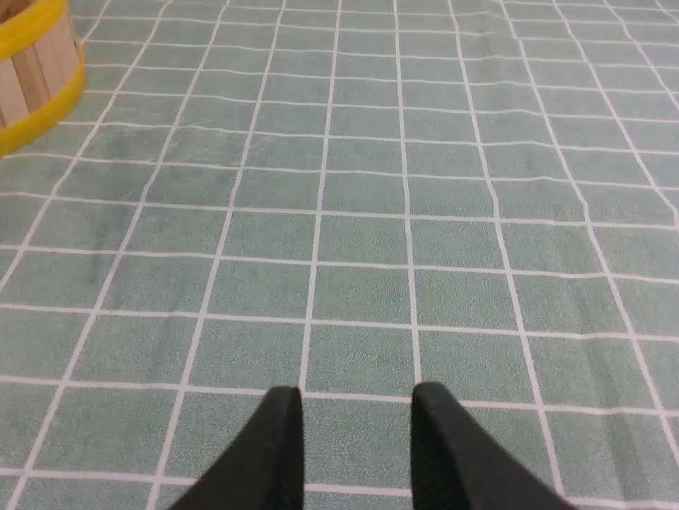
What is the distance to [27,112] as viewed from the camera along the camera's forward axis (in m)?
0.350

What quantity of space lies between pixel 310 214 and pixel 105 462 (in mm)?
154

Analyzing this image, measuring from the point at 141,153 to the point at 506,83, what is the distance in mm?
242

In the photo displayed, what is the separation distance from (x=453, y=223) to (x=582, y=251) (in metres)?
0.061

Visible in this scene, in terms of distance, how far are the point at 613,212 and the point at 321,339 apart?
17.0 centimetres

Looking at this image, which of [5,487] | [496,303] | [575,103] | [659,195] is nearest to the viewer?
[5,487]

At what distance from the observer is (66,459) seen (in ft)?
0.712

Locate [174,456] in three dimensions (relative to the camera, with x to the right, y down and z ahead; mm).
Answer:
(-57, 69, 219)

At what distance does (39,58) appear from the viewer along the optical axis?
1.139ft

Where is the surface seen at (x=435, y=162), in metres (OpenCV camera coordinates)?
(0.054, -0.052, 0.360)

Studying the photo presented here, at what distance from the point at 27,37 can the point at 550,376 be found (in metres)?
0.302

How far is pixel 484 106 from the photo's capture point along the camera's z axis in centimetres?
41.1

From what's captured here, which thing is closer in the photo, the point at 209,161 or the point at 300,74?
the point at 209,161

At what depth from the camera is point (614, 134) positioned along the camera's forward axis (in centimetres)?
38.6

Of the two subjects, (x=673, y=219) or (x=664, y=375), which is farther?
(x=673, y=219)

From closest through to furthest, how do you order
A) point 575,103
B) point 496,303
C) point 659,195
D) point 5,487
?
point 5,487, point 496,303, point 659,195, point 575,103

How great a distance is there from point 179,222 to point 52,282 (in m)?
0.065

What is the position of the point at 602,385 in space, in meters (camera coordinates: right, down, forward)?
(0.099, 0.049, 0.244)

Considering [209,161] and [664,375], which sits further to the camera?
[209,161]

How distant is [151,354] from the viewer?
251 mm

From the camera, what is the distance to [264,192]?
1.102 feet

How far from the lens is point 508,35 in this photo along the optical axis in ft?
1.632

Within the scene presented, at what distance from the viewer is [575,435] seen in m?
0.228
